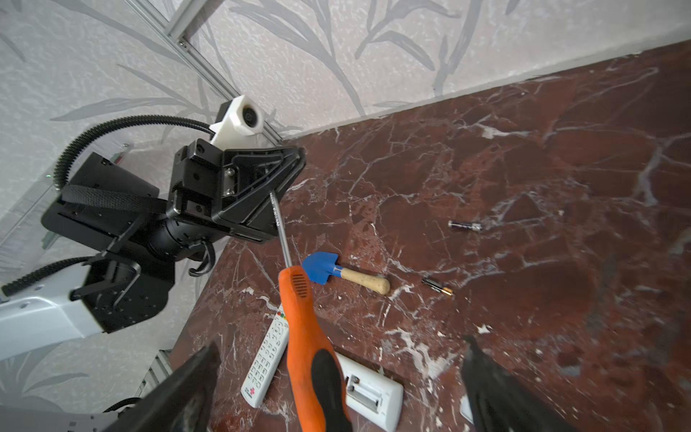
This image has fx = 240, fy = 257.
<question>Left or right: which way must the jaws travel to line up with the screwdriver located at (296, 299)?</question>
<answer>left</answer>
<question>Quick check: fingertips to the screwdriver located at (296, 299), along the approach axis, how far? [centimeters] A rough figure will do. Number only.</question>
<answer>5</answer>
